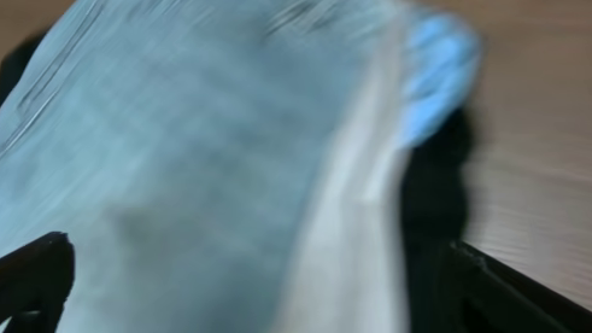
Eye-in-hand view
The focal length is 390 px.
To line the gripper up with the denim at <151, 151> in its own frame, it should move 71 millimeters left and 63 millimeters down.
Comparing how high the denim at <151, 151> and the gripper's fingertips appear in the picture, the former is higher.
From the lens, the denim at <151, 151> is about 261 millimeters away.
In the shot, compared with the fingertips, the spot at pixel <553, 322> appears lower.
